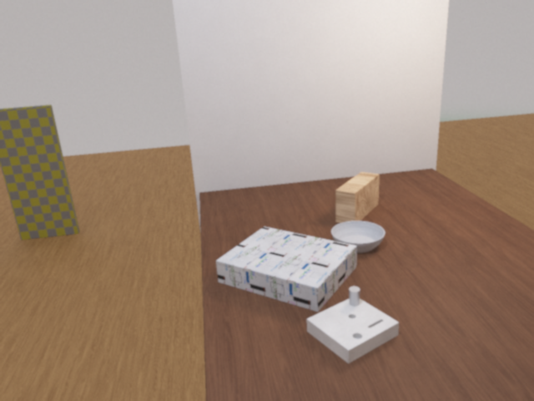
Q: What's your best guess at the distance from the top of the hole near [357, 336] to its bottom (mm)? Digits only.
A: 8
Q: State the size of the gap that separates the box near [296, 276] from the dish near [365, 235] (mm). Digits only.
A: 33
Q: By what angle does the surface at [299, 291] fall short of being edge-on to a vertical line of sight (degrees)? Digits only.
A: 0
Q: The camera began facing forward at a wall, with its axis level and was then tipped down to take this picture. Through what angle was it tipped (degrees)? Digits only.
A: 21
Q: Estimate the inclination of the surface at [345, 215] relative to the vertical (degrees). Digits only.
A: 0
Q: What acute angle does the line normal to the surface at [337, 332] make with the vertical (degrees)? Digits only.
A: 0
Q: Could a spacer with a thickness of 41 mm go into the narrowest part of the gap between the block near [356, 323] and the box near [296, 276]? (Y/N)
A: N
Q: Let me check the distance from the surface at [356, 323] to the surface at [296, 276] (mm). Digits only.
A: 131
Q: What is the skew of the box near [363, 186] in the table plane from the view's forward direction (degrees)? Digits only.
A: 35
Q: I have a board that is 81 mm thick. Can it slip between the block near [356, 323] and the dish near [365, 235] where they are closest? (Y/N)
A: Y
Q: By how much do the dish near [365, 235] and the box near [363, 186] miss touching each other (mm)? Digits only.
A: 40
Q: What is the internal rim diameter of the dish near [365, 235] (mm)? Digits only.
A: 101
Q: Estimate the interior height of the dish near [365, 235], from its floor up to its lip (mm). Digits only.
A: 26
